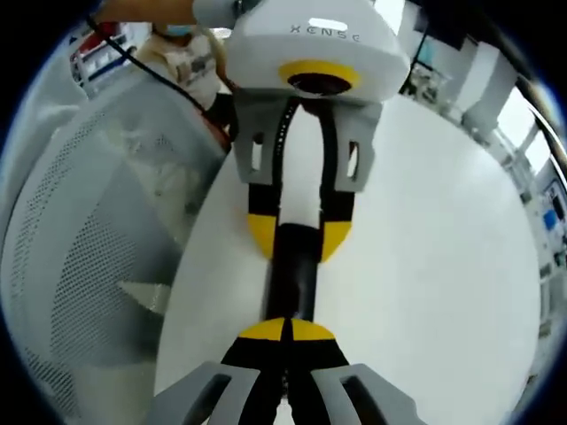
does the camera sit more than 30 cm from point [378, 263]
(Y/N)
N
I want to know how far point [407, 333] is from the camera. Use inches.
5.6
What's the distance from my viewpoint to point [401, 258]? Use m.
0.178
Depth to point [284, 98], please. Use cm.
9.4
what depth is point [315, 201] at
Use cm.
20.4
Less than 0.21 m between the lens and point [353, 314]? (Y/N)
Y
